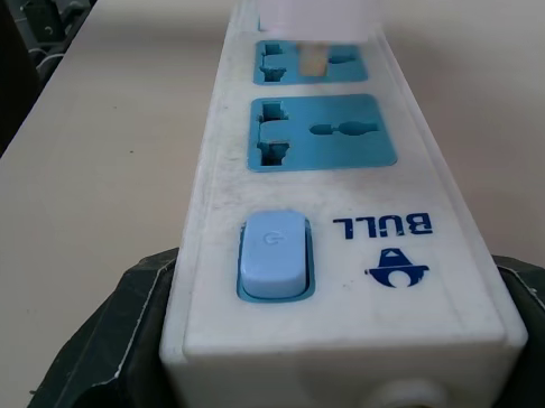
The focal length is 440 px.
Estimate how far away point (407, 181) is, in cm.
8.9
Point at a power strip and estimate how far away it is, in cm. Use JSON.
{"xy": [339, 298], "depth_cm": 7.0}
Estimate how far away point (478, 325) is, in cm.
6.5
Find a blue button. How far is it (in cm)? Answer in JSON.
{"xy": [271, 267], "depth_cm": 7.1}
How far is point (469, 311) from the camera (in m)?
0.067
